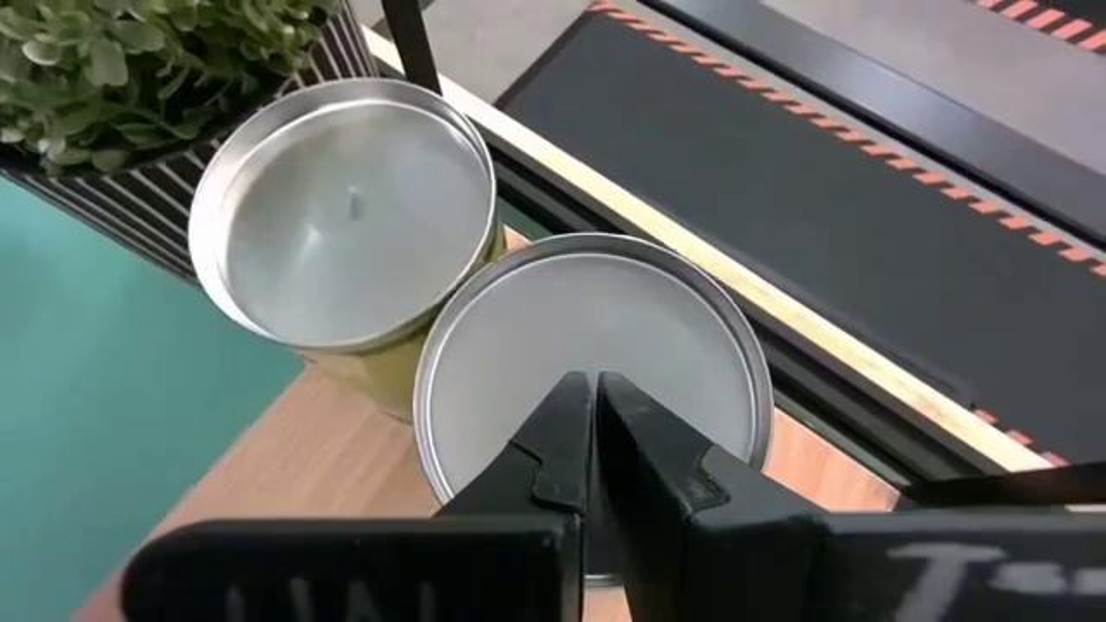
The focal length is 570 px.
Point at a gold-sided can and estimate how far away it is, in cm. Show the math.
Pixel: (346, 206)
Endpoints: (279, 343), (424, 90)
Span in pixels = √((424 − 279)² + (343 − 90)²) = 292 px
Actual span ≈ 6.4 cm
Distance = focal length × actual span ÷ span in pixels = 570 × 6.4 ÷ 292 = 12.5 cm
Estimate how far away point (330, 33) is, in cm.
17.4
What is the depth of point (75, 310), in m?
0.266
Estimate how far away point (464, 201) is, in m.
0.121
